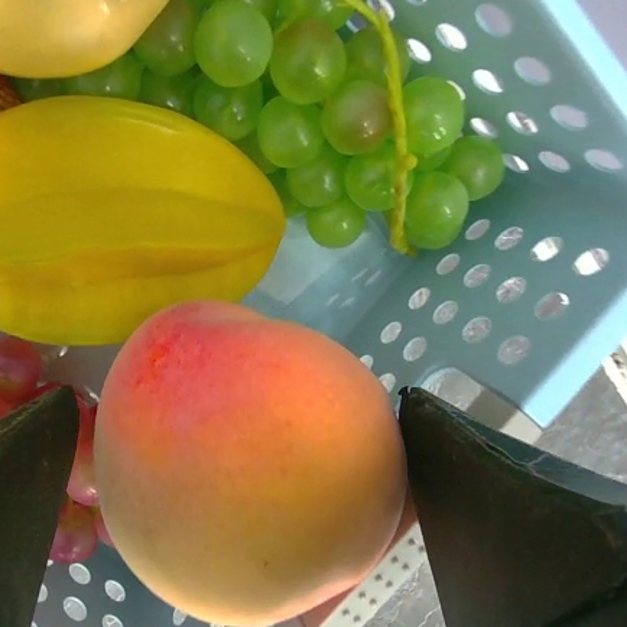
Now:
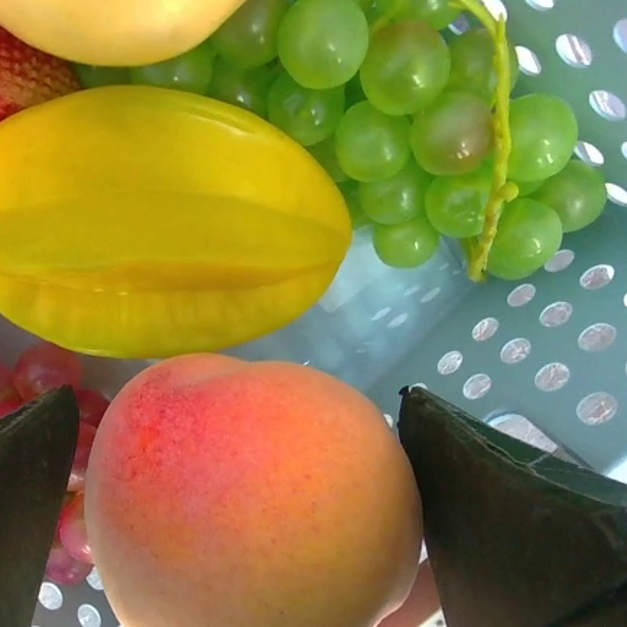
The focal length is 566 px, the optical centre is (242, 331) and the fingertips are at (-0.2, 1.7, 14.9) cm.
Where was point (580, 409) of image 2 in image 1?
[500, 353]
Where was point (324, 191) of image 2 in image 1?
[255, 181]
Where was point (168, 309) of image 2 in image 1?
[119, 297]
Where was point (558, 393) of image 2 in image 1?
[482, 343]
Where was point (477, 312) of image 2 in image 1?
[412, 285]
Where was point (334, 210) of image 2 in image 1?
[266, 197]
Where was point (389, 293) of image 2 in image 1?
[332, 277]
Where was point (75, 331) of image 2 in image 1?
[35, 323]
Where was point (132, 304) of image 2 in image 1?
[86, 293]
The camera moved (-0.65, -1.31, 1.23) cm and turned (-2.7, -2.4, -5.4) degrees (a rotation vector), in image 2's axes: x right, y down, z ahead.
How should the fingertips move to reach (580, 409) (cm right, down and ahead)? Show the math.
Same point in image 1: (500, 353)
Lens distortion: small
Without the rotation = (500, 353) rotated by (2.7, 2.4, 5.4) degrees = (527, 352)
Shift in y = 352 - 409 = -57 px
Pixels from centre = 352 - 331 = 21 px
Depth = (focal length × move down - pixels from centre × move ahead) / shift = (566 × (-1.31) - 21 × 1.23) / (-57) = (-741.46 - 25.83) / (-57) = -767.29 / (-57) = 13.5 cm
Right of the camera = (x - centre x) × depth / focal length = (580 - 242) × 13.5 / 566 = 8.1 cm
Down from the camera = (y - centre y) × depth / focal length = (409 - 331) × 13.5 / 566 = 1.9 cm
Offset = (right, down, depth) - fingertips = (8.1, 1.9, 13.5) - (-0.2, 1.7, 14.9) = (8.3, 0.2, -1.4) cm
Would the fingertips close on that exact spot? no
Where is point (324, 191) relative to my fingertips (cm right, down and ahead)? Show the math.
Same point in image 1: (255, 181)
Lens distortion: small
Without the rotation = (255, 181) rotated by (2.7, 2.4, 5.4) degrees = (295, 155)
Shift in y = 155 - 191 = -36 px
Pixels from centre = 155 - 331 = -176 px
Depth = (focal length × move down - pixels from centre × move ahead) / shift = (566 × (-1.31) - (-176) × 1.23) / (-36) = (-741.46 - (-216.48)) / (-36) = -524.98 / (-36) = 14.6 cm
Right of the camera = (x - centre x) × depth / focal length = (324 - 242) × 14.6 / 566 = 2.1 cm
Down from the camera = (y - centre y) × depth / focal length = (191 - 331) × 14.6 / 566 = -3.6 cm
Offset = (right, down, depth) - fingertips = (2.1, -3.6, 14.6) - (-0.2, 1.7, 14.9) = (2.3, -5.3, -0.3) cm
Would the fingertips close on that exact spot? no
